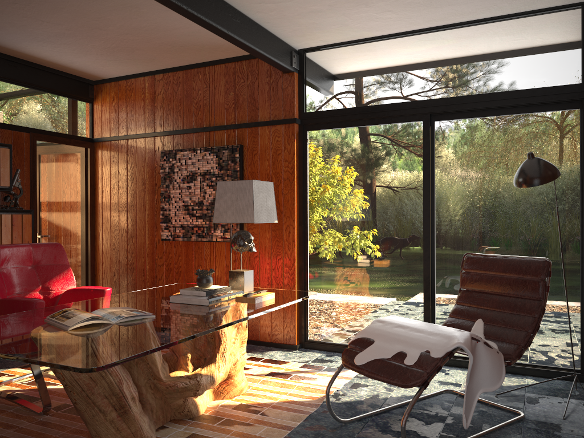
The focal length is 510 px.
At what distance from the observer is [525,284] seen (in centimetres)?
300

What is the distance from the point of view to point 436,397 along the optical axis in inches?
124

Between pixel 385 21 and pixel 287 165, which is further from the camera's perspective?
pixel 287 165

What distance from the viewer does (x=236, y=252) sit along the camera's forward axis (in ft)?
15.0

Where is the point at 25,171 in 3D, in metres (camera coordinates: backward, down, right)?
(-4.65, -0.43, -2.45)

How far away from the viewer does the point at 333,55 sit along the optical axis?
13.9 feet

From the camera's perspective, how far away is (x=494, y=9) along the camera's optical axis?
11.6 feet

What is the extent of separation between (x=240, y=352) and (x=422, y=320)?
149 cm

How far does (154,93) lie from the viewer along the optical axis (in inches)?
196

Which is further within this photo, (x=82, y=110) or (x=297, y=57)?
(x=82, y=110)

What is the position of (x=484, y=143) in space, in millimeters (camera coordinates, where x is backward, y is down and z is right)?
(-3757, -561, 1430)

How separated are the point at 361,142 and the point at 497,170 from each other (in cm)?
106

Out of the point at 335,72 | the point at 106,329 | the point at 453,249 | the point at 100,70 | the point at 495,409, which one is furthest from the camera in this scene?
the point at 100,70

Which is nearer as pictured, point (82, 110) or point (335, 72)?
point (335, 72)

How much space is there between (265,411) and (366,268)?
158 centimetres

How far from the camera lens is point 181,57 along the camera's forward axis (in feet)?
15.0

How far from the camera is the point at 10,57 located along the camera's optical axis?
14.7 feet

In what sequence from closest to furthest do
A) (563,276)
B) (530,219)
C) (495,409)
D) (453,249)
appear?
(495,409) < (563,276) < (530,219) < (453,249)

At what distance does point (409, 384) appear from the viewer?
231 centimetres

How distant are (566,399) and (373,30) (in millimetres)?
2901

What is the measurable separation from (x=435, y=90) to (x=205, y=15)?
181 cm

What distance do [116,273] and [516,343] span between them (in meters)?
3.90

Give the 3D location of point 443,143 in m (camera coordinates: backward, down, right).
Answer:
(-3.89, -0.58, 1.16)
